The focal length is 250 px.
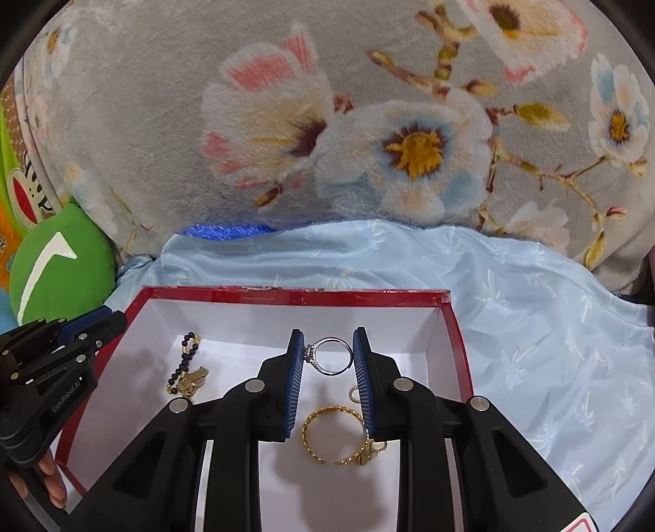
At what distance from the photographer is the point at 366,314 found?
213mm

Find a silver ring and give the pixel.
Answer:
[334,356]

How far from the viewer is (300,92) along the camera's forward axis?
8.10 inches

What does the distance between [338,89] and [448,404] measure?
10.35 inches

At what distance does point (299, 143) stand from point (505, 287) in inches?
11.16

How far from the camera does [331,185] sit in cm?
30.1

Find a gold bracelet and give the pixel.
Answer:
(340, 434)

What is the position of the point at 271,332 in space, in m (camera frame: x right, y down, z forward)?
(-0.058, 0.058, 0.249)

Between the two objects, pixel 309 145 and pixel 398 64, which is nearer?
pixel 398 64

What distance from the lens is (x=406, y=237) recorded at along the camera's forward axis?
0.29m

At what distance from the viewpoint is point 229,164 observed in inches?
11.18

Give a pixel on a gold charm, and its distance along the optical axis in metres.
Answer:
[194, 382], 0.233 metres

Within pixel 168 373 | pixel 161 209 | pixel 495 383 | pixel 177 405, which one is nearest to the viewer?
pixel 177 405

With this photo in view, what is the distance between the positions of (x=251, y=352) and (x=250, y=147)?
0.779 ft

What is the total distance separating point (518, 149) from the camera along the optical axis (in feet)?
0.67

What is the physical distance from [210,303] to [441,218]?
0.975 ft

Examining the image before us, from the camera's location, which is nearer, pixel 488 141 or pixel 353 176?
pixel 488 141

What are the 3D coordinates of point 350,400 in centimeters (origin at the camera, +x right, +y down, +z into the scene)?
(2.0, 11.6, 21.5)

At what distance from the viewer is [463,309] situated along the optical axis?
0.24 meters

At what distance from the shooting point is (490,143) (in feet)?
0.69
